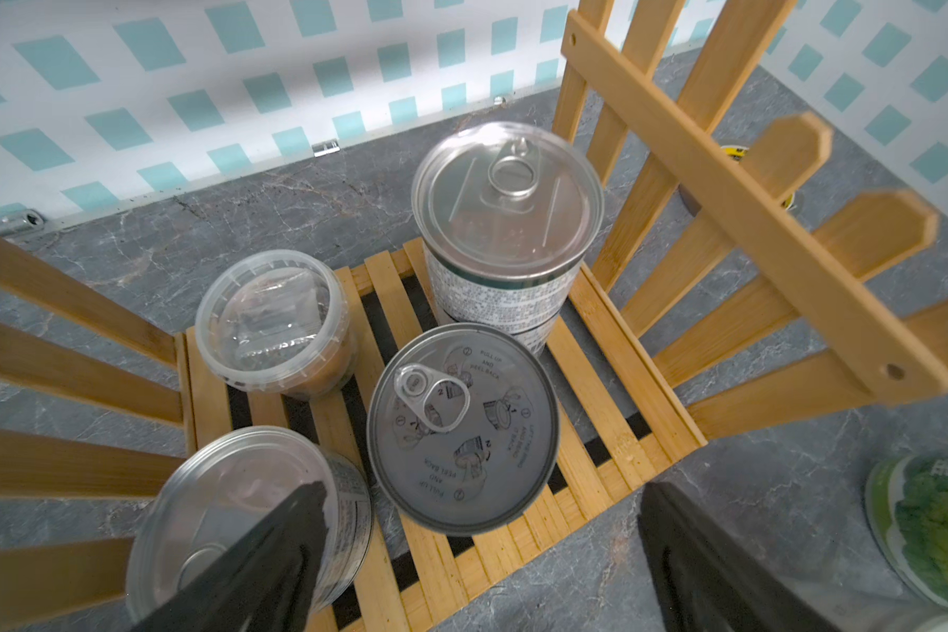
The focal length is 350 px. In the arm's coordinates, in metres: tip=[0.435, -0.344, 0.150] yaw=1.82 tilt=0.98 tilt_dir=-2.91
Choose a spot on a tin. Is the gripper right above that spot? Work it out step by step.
Tin: at (464, 422)
Spot straight below the gripper: (476, 508)
Gap right in the picture ≈ -0.005 m
Gap up in the picture ≈ 0.028 m
Picture right, in the arm's axes = (cos(yaw), sin(yaw)) = (cos(1.82), sin(1.82)) = (-0.247, 0.969)
Picture up, in the arm's axes = (-sin(yaw), cos(yaw)) = (-0.969, -0.247)
Move = gap right · picture right + gap up · picture up = -0.005 · (-0.247, 0.969) + 0.028 · (-0.969, -0.247) = (-0.026, -0.012) m
Target = tip + move = (0.435, -0.344) + (-0.026, -0.012) = (0.409, -0.356) m
Length of the move = √((-0.026)² + (-0.012)²) = 0.029 m
Lined up (within 0.02 m)? 0.029 ≥ 0.02, so no
